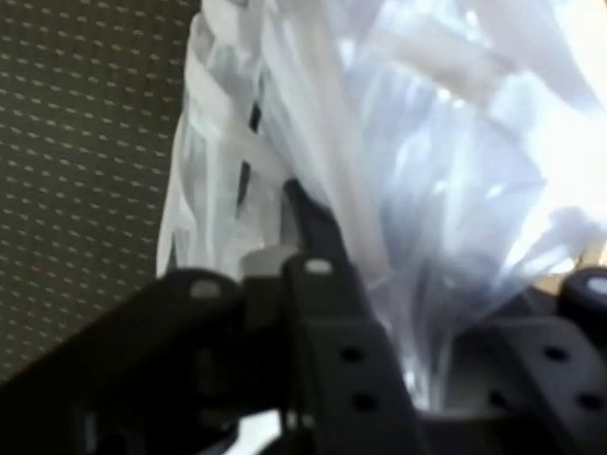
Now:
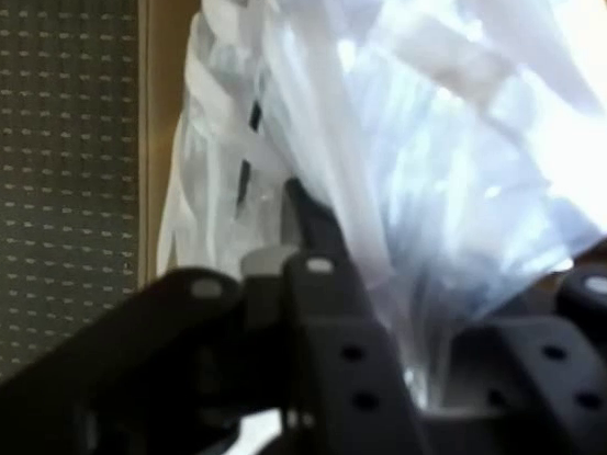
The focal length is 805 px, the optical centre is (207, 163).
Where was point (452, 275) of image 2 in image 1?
moved
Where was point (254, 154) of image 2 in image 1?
moved
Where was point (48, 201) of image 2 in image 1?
[127, 117]
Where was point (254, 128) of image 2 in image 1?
moved
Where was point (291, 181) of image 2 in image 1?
moved
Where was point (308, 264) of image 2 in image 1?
on the gripper
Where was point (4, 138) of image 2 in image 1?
[94, 50]
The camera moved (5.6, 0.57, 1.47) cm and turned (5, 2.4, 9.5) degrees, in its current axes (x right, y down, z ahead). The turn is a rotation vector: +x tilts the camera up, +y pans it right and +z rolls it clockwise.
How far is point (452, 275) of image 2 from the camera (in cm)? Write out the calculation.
Same point in image 1: it moved, so can't triangulate
Depth by eye ≈ 13.1 cm
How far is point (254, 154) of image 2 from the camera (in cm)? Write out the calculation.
Same point in image 1: it moved, so can't triangulate
Depth by eye ≈ 16.0 cm
